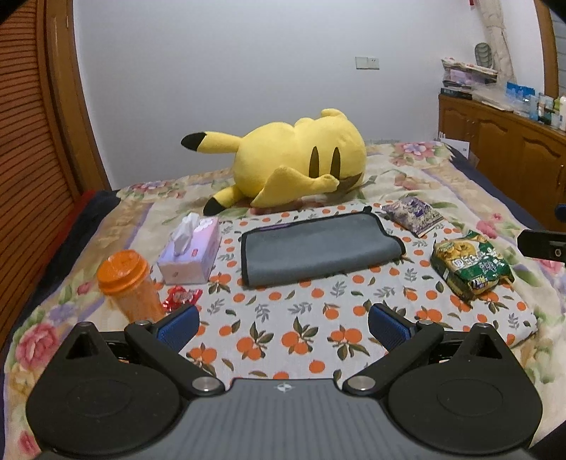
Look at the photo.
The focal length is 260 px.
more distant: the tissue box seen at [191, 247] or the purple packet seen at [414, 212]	purple packet
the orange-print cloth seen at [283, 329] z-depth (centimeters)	37.6
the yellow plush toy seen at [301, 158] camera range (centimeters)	69.1
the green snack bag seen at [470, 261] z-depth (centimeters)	38.2
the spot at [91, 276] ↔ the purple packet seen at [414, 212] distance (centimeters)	78.8
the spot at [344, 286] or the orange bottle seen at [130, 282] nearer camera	orange bottle seen at [130, 282]
